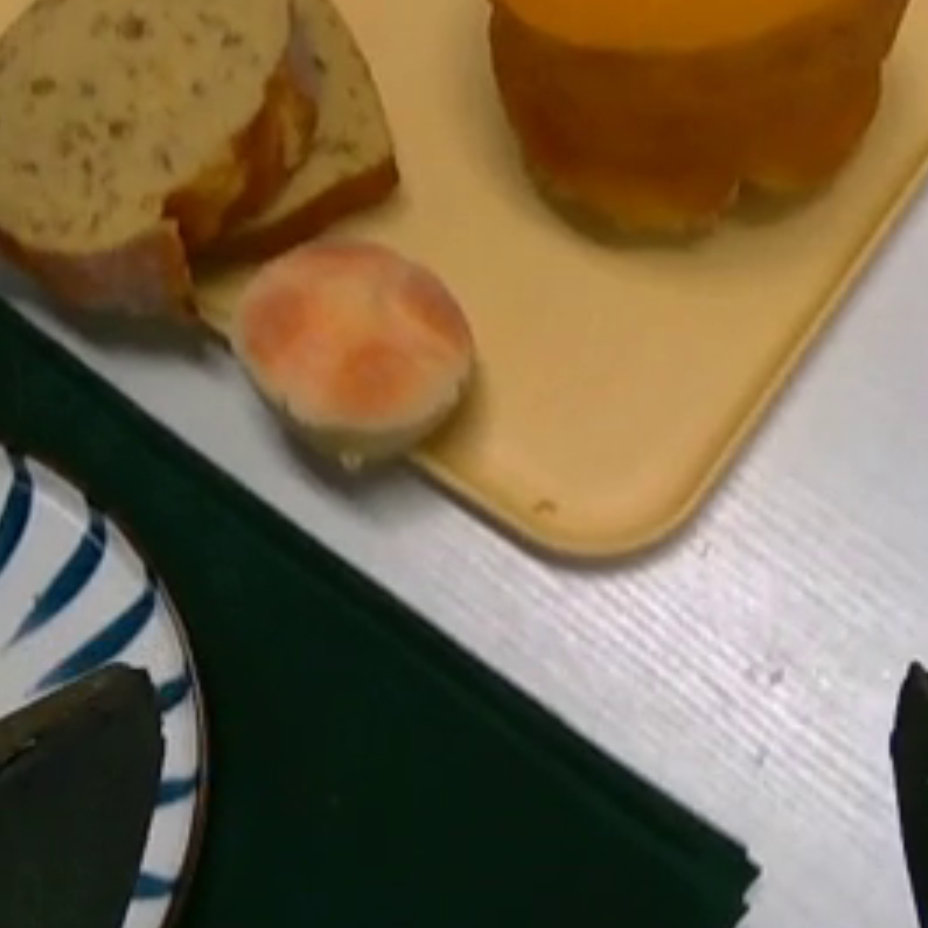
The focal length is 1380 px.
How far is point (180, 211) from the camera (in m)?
0.371
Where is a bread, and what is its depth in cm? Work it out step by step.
Location: (127, 92)
Edges: (17, 21), (267, 201)
Size in pixels = √((267 − 17)² + (201 − 21)²) = 308 px
Physical size ≈ 8.8 cm
Depth = focal length × physical size ÷ size in pixels = 1380 × 8.8 ÷ 308 = 39.4 cm
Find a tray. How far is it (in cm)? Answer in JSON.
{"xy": [635, 407], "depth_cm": 39.0}
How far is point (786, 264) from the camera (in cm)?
39.7
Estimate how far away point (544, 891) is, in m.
0.344
